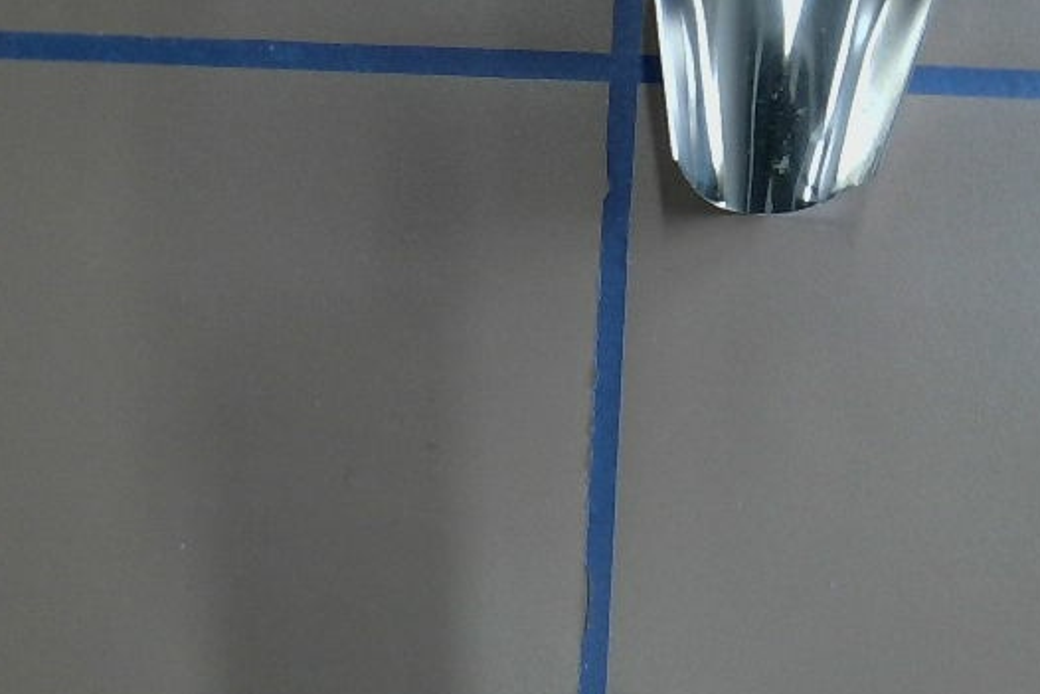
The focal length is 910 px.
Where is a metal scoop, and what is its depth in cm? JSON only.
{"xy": [785, 80], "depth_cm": 30.1}
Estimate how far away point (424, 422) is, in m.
0.333
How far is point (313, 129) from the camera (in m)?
0.329
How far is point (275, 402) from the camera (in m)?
0.334
